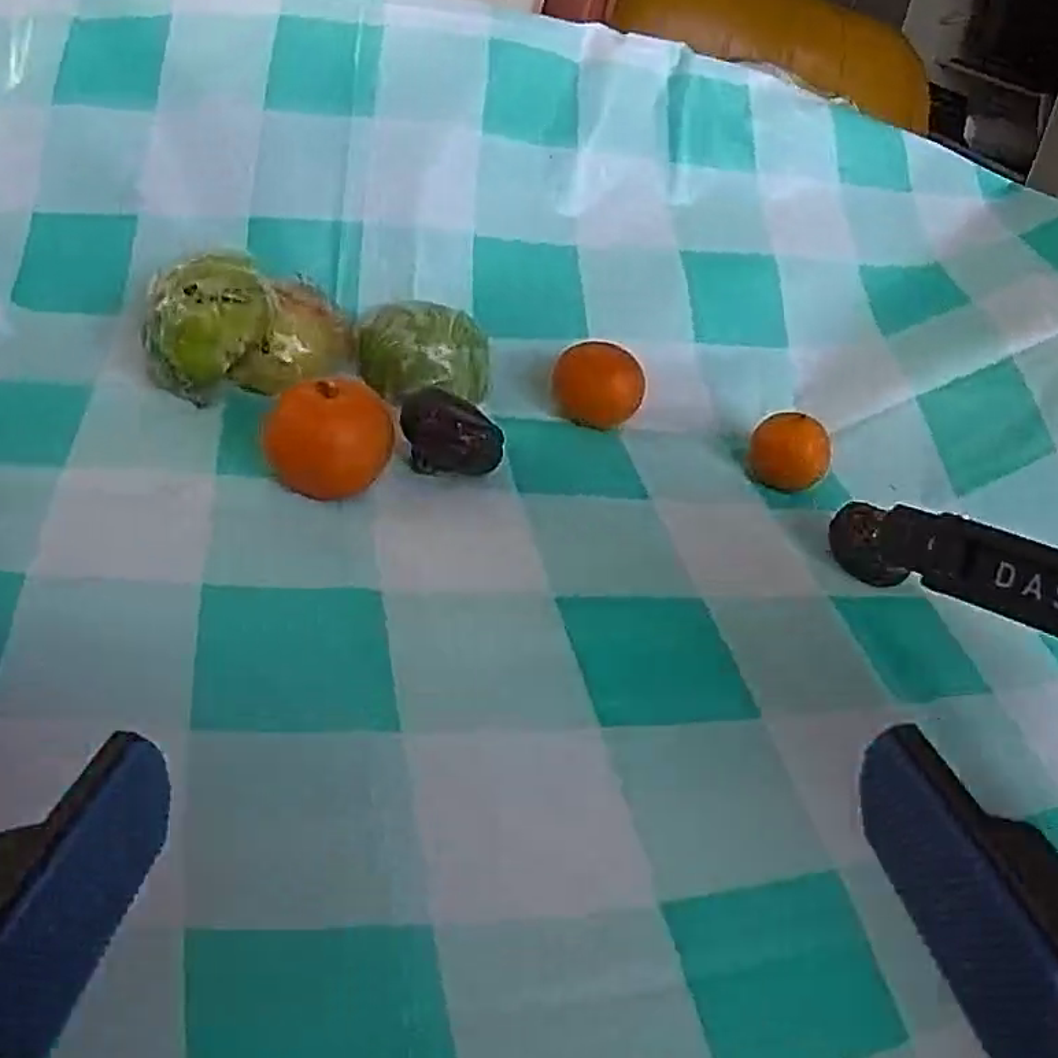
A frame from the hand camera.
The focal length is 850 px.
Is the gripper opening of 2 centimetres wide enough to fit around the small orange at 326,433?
Nope.
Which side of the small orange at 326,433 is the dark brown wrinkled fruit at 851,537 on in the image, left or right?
right
